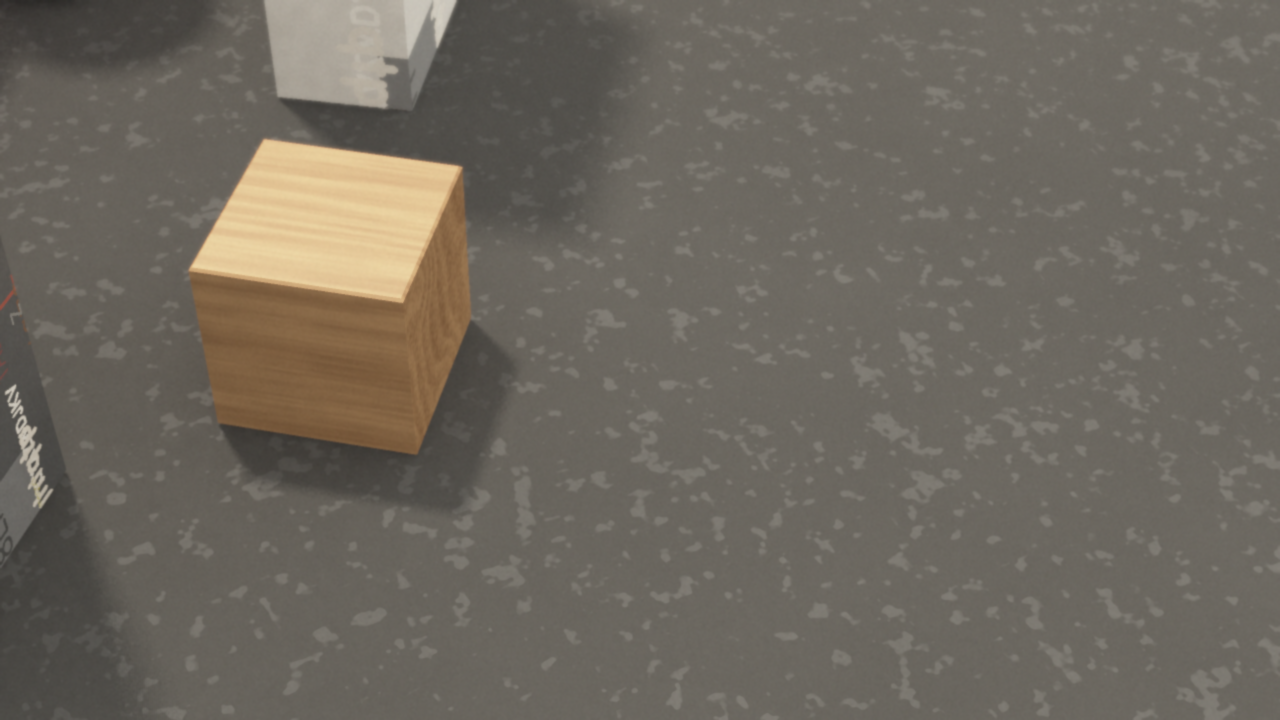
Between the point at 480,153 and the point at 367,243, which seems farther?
the point at 480,153

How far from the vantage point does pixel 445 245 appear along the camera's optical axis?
0.404 meters

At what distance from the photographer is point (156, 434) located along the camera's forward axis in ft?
1.346

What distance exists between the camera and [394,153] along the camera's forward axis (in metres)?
0.485

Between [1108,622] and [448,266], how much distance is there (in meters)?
0.158

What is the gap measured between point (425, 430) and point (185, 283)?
0.257 feet

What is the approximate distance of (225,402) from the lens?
1.336 feet

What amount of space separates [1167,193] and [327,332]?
0.222 metres

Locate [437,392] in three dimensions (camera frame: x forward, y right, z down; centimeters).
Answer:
(41.7, -4.5, 0.7)

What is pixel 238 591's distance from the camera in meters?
0.379

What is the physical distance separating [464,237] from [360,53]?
3.57 inches

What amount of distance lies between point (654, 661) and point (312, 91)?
8.05 inches

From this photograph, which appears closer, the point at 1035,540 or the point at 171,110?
the point at 1035,540

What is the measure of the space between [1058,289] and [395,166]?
0.531ft

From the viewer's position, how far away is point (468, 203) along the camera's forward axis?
18.52 inches

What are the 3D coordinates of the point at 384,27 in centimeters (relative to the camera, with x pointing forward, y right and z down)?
(48.0, -6.5, -8.5)

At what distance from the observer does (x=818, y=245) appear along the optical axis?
0.461 metres

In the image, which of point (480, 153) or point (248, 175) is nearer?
point (248, 175)

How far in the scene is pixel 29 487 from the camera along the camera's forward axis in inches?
15.22

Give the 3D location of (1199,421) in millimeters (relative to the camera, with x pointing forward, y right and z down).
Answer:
(419, 125, 14)

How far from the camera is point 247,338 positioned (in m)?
0.392
